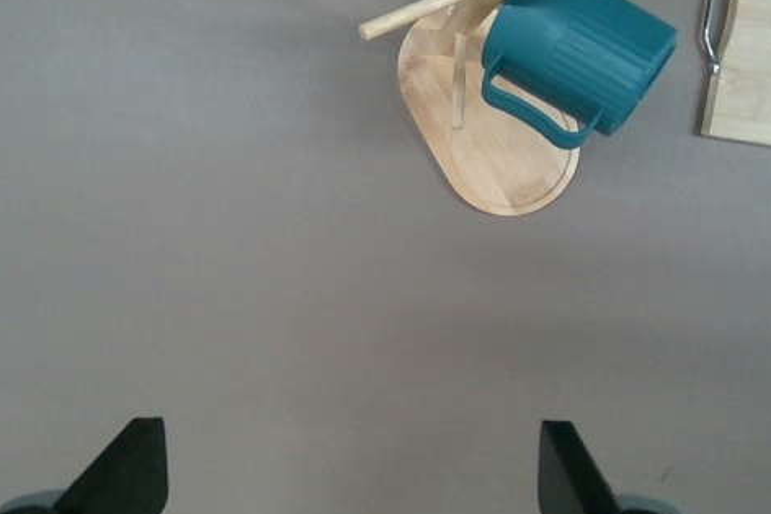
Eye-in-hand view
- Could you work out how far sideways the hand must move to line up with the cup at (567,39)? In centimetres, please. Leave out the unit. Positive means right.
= 11.5
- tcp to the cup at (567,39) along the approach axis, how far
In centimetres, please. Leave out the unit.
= 22.8
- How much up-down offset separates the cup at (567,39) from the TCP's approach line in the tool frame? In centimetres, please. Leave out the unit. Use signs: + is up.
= 15.0
